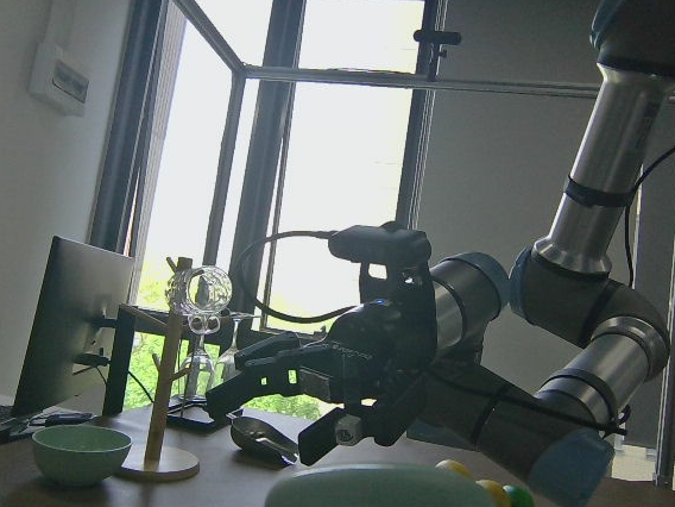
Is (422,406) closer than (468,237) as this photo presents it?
Yes

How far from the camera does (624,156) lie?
64.3 cm

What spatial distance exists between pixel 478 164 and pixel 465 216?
0.786 ft

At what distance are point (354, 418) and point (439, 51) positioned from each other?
1280mm

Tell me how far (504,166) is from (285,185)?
125.1 cm

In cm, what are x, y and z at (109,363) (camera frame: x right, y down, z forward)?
(-52.9, 25.5, 127.7)

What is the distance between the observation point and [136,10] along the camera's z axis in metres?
3.237

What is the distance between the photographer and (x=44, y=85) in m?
2.479

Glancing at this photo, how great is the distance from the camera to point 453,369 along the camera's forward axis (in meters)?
0.532

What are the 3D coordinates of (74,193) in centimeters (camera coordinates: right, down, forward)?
(-138.1, -31.5, 288.5)

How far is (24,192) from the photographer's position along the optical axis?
2532 millimetres

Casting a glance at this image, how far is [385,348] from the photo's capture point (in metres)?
0.435

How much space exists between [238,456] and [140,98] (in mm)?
2751

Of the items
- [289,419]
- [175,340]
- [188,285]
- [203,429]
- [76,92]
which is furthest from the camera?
[76,92]

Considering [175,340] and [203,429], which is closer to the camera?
[175,340]

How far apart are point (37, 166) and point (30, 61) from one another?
0.471 meters

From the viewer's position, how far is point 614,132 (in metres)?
0.646

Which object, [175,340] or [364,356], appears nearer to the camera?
[364,356]

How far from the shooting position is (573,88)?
137.0 centimetres

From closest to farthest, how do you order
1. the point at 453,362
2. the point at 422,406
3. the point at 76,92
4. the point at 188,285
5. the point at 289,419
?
the point at 422,406 < the point at 453,362 < the point at 188,285 < the point at 289,419 < the point at 76,92

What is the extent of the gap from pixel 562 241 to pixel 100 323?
100.0 cm

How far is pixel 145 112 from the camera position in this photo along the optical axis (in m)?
3.276

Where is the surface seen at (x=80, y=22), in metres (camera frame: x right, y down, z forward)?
(-1.303, -1.171, 2.782)
